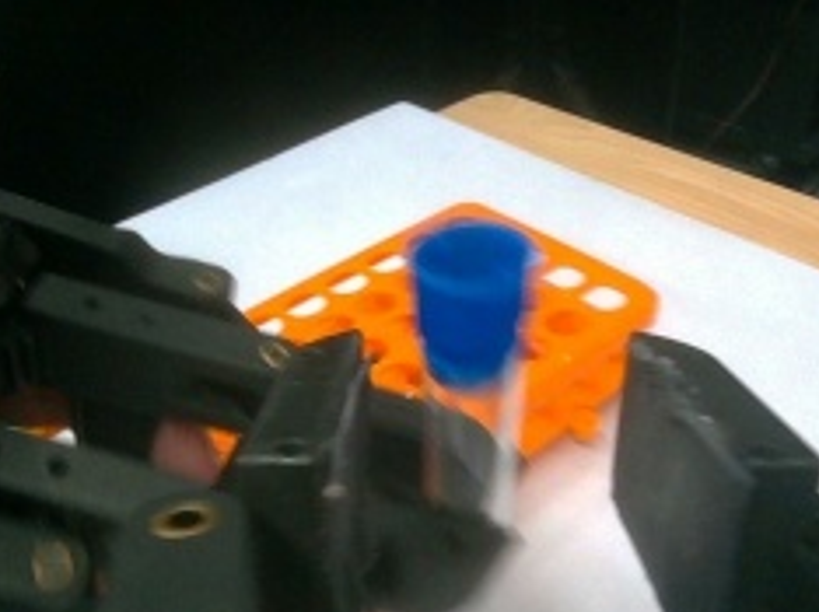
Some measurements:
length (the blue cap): 0.02 m.
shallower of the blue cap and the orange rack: The blue cap.
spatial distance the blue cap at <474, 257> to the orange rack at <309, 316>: 0.23 m.
